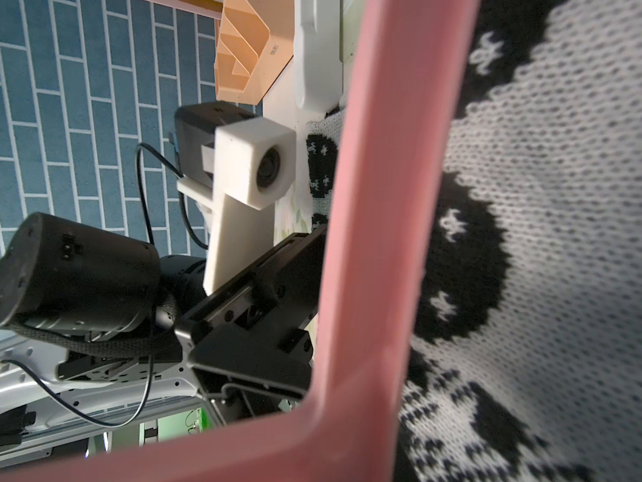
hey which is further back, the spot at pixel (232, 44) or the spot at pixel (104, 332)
The spot at pixel (232, 44).
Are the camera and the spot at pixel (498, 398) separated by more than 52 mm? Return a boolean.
True
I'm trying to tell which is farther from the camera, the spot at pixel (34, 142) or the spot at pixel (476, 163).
The spot at pixel (34, 142).
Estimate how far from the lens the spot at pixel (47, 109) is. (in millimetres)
~584 mm.
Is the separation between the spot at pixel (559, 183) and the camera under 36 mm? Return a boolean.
False
